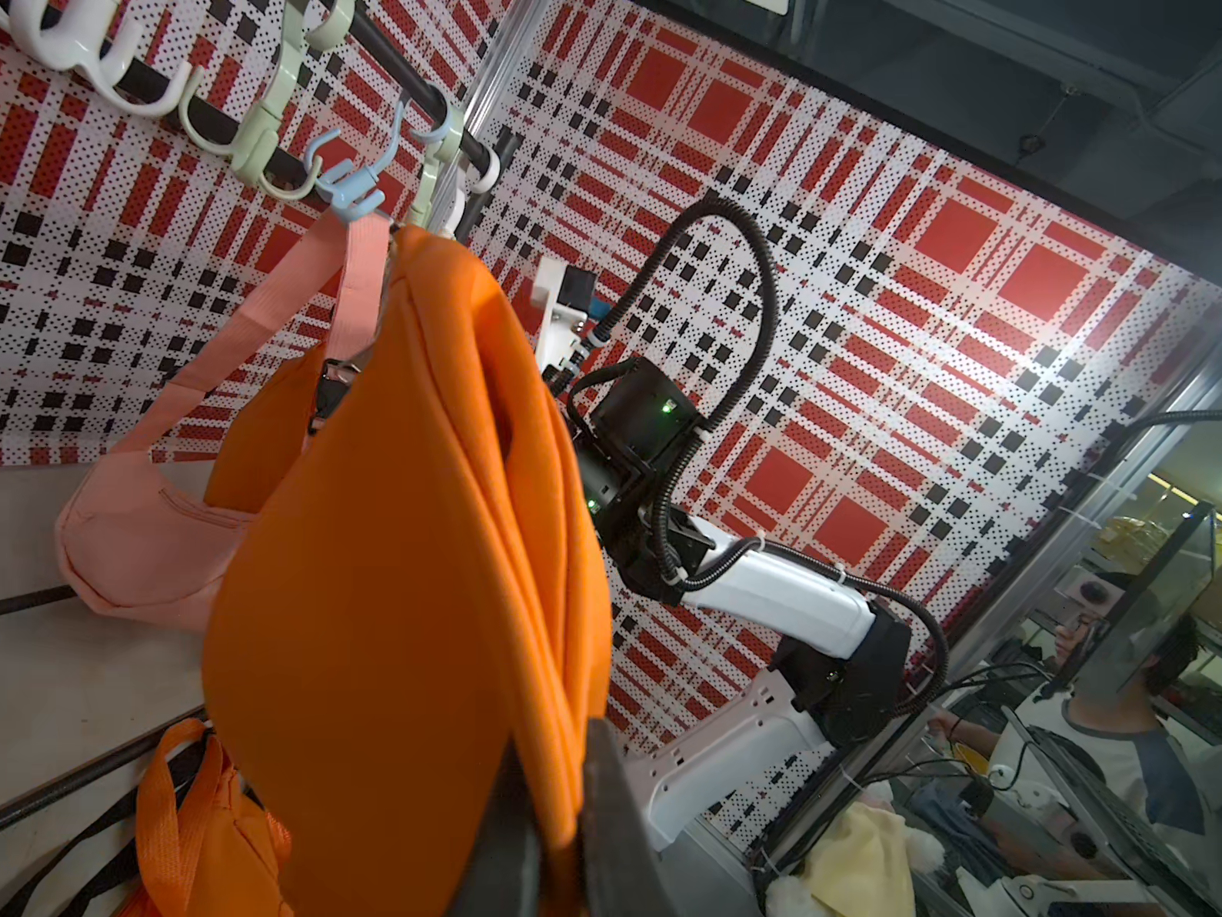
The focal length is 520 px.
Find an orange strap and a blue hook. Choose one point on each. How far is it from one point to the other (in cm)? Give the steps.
Orange strap: pixel (171, 831), depth ≈ 39.7 cm
Blue hook: pixel (345, 187), depth ≈ 41.0 cm
Gap across the image ≈ 48.6 cm
Depth gap = 41.0 - 39.7 = 1.3 cm
Distance = sqrt(gap across the image^2 + depth gap^2) = sqrt(48.6^2 + 1.3^2) = 48.6 cm
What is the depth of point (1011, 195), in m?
0.66
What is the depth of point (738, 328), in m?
0.77
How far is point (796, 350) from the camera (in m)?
0.74
